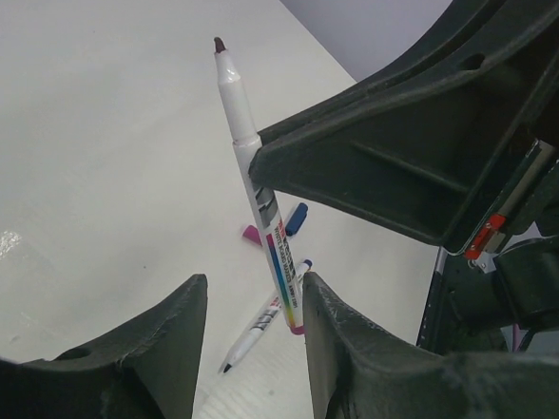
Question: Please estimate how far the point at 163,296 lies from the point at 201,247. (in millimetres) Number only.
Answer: 53

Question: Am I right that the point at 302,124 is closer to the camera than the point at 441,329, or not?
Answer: yes

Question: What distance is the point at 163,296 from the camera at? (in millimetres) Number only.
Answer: 269

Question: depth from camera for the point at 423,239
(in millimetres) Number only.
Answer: 147

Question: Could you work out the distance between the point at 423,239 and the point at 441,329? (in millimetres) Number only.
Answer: 333

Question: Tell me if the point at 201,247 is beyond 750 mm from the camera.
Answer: no

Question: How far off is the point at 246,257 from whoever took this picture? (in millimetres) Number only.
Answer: 327

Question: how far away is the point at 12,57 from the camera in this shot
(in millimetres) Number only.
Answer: 290

